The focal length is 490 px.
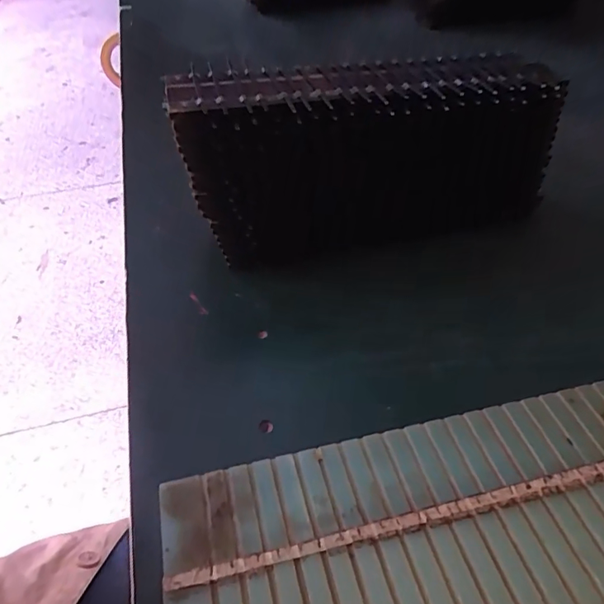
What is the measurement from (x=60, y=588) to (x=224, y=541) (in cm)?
24.6

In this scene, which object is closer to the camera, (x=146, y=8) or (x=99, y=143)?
(x=146, y=8)

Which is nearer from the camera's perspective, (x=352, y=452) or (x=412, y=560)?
(x=412, y=560)

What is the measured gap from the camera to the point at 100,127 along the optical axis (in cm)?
211.8

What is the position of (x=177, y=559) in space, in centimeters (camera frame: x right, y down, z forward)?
(-5.6, 11.6, 21.8)

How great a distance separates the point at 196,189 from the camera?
0.320 metres

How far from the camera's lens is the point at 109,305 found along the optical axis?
1.371 meters

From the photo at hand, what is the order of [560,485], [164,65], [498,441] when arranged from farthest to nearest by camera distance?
[164,65] → [498,441] → [560,485]

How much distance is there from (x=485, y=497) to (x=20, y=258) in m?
1.626

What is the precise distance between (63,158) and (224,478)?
203.2cm

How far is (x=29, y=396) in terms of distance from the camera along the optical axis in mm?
1164

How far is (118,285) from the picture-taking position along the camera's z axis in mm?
1430

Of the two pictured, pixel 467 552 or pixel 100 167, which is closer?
pixel 467 552

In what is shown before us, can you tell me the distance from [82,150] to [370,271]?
6.350 feet

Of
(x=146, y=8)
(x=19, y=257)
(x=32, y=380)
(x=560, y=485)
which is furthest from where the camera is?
(x=19, y=257)

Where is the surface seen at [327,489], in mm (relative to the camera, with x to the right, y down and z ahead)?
(12, 93, 241)

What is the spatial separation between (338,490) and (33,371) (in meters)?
1.193

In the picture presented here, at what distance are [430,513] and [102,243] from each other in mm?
1531

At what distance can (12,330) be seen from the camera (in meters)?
1.302

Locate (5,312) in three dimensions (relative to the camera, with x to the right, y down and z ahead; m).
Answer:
(-0.823, 0.029, 1.348)

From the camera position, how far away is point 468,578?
0.209 metres

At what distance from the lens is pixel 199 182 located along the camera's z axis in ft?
1.031

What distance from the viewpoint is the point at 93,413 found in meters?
1.123
